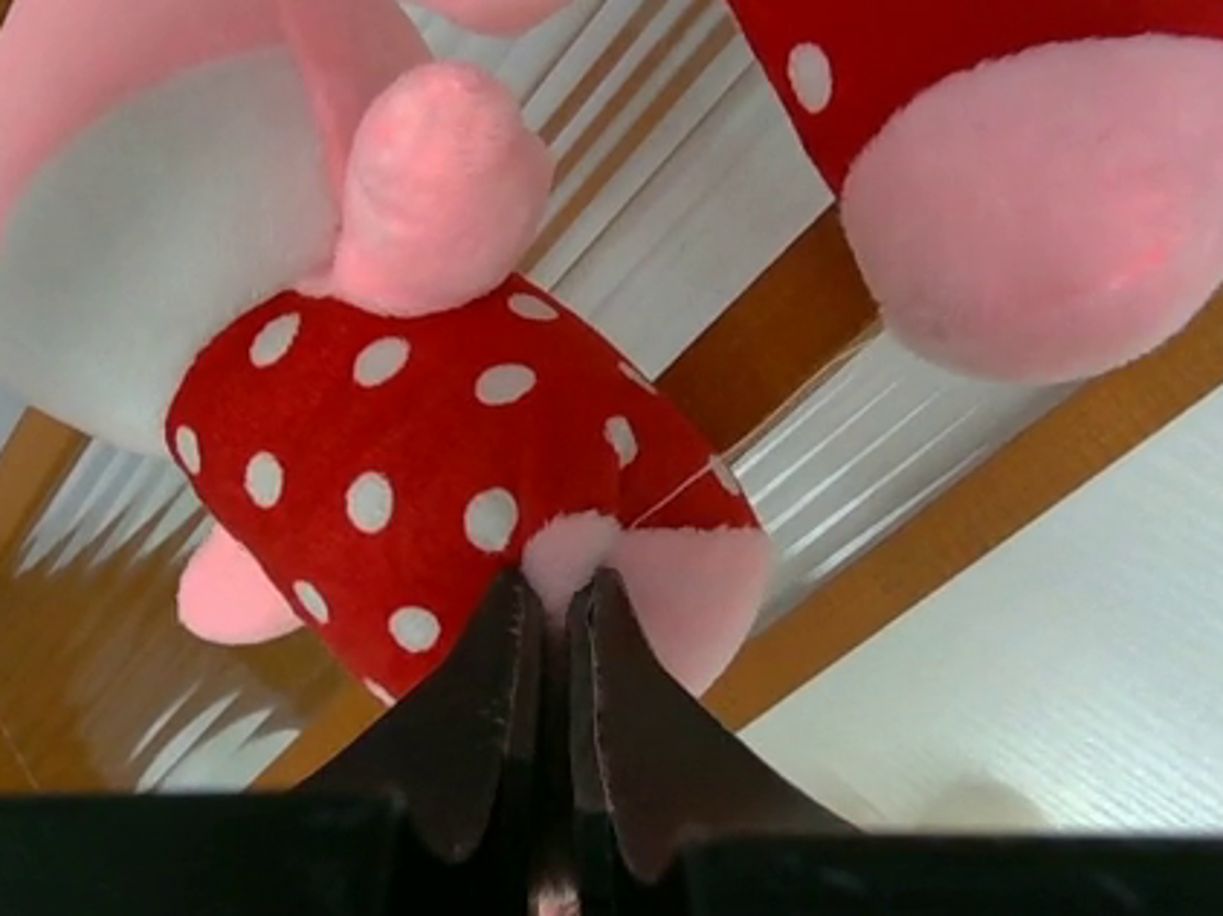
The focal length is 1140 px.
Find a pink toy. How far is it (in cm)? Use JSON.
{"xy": [1053, 1], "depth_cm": 10.3}
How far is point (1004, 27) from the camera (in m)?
0.106
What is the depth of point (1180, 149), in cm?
9.5
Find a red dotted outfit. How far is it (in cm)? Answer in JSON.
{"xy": [383, 459], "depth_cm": 14.7}
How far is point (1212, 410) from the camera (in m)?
0.291
